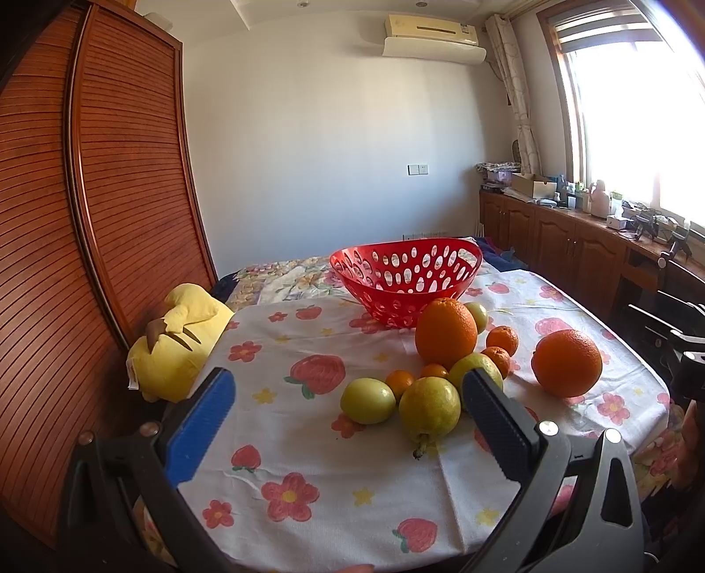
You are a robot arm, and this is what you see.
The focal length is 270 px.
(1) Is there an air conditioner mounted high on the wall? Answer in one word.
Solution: Yes
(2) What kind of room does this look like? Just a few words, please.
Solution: A bedroom
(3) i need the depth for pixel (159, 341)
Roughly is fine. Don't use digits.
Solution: fifty centimetres
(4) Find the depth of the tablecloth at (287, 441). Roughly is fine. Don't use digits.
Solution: twenty-five centimetres
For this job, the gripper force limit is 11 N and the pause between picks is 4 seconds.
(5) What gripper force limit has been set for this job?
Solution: 11 N
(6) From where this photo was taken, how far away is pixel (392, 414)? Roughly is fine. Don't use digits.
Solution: twenty-seven centimetres
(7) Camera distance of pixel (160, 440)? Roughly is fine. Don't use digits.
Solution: six centimetres
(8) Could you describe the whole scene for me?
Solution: Several oranges, smaller orange fruits and yellow-green fruits sit beside a red basket on a white cloth with a flower and strawberry print. A yellow plush toy is to the left, next to a reddish-brown slatted wooden wardrobe. Behind are a pale wall with an air conditioner and, on the right, a bright window above a cluttered wooden cabinet.
